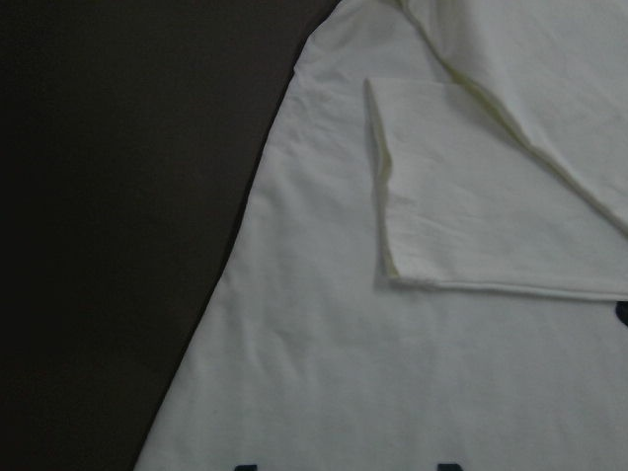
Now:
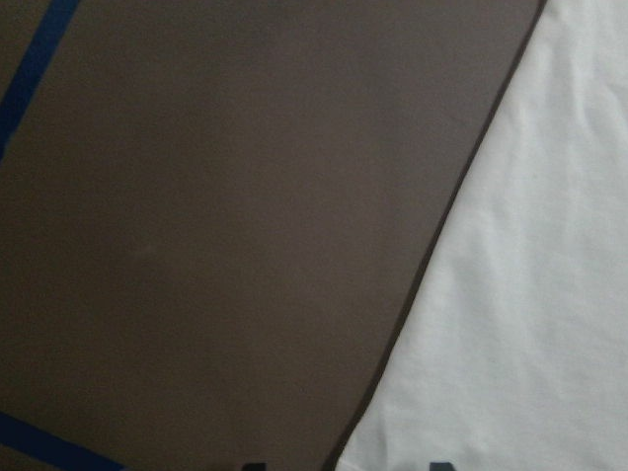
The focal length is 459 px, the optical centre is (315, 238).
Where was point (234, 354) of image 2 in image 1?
out of view
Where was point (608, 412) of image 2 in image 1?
out of view
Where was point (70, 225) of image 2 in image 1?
out of view
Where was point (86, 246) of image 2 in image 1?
out of view
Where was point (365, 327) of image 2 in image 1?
out of view
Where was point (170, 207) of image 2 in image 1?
out of view
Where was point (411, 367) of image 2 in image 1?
out of view
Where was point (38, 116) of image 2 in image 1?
out of view
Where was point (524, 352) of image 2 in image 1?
out of view
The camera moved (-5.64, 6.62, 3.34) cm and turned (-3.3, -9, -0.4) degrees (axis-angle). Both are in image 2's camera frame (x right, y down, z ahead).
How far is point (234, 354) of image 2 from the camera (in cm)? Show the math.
Match in image 1: out of view, so can't triangulate
Depth ≈ 16.4 cm
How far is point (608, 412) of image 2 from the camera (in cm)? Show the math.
Match in image 1: out of view, so can't triangulate
Depth ≈ 16.6 cm
